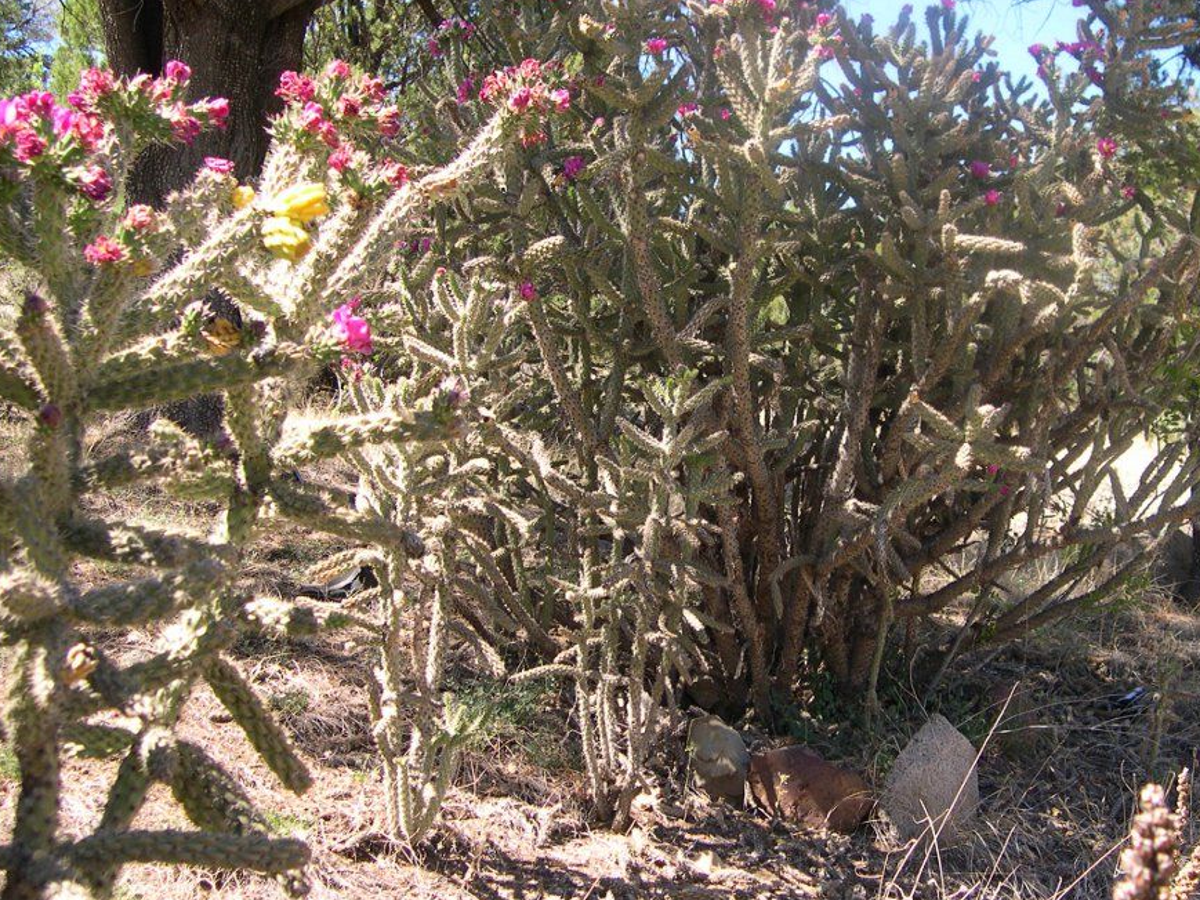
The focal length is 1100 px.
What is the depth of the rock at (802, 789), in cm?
342.8
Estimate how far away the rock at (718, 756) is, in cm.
350.4
